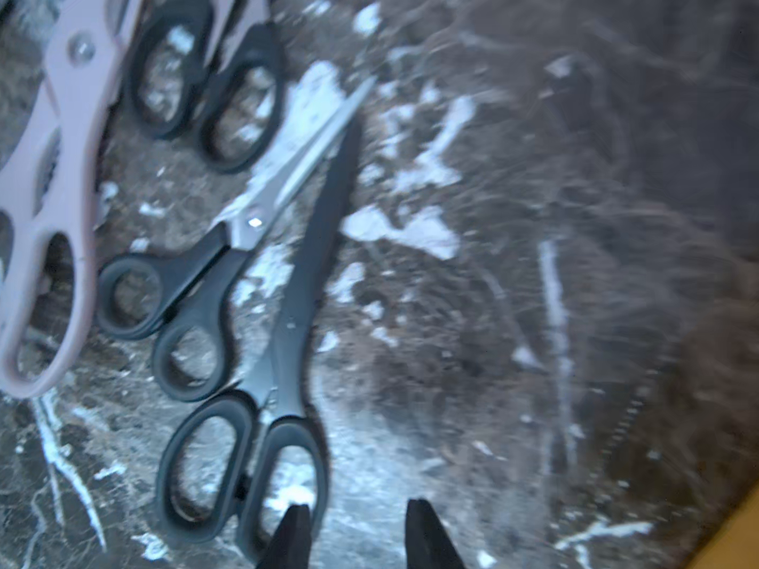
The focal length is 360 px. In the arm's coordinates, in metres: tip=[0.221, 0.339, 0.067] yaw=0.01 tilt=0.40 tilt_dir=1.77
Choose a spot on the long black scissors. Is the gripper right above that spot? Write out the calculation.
Long black scissors: at (250, 49)
Spot straight below the gripper: (364, 439)
Offset right in the image ≈ -0.043 m
Offset up in the image ≈ 0.140 m
Image right, in the arm's axes = (cos(yaw), sin(yaw)) = (cos(0.01), sin(0.01)) = (1.000, 0.010)
Image up, in the arm's axes = (-sin(yaw), cos(yaw)) = (-0.010, 1.000)
Move = offset right × image right + offset up × image up = -0.043 × (1.000, 0.010) + 0.140 × (-0.010, 1.000) = (-0.044, 0.140) m
New position = tip + move = (0.221, 0.339) + (-0.044, 0.140) = (0.177, 0.479) m
Distance to move = √((-0.044)² + 0.140²) = 0.147 m
Lined up (within 0.02 m)? 0.147 ≥ 0.02, so no
